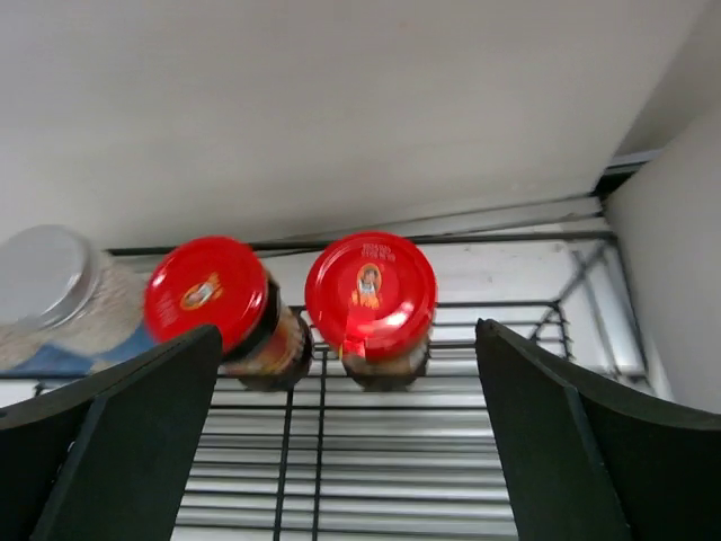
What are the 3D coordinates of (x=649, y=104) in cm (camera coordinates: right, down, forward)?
(26.5, -15.7, 40.7)

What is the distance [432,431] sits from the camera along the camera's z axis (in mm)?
442

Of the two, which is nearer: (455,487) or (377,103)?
(377,103)

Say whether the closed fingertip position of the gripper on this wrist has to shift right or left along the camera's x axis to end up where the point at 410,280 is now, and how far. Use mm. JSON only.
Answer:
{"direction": "right", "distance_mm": 29}

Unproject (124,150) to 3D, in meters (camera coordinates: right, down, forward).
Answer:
(-0.219, -0.113, 0.405)

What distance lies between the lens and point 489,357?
133 mm

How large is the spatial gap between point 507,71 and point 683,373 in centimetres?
33.2

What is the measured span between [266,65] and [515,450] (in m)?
0.325

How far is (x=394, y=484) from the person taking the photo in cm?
42.6

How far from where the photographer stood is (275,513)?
1.396 ft

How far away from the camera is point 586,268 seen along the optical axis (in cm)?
50.6

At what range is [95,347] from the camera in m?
0.261

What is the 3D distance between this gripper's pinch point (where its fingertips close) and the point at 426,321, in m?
0.074

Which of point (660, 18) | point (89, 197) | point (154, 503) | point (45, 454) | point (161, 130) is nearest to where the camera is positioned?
point (45, 454)

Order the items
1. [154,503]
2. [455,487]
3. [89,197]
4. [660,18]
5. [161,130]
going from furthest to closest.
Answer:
[89,197] > [455,487] > [161,130] > [660,18] > [154,503]

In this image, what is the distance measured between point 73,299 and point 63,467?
0.606 feet

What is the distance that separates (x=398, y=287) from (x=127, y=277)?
0.167m

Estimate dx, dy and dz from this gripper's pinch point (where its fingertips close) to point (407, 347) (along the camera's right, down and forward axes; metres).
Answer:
(0.026, 0.016, 0.064)

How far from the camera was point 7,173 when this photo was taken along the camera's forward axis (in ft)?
1.369

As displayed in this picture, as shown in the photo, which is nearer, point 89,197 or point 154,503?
point 154,503

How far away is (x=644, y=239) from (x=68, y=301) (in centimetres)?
52.0

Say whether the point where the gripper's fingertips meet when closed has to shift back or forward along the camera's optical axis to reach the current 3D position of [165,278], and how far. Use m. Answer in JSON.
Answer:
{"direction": "forward", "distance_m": 0.086}

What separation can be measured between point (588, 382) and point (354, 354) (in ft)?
0.424

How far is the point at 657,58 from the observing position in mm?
359

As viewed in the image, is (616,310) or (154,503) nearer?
(154,503)

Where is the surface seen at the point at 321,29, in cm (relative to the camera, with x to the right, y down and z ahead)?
(-2.9, -17.4, 31.6)

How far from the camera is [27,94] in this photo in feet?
1.122
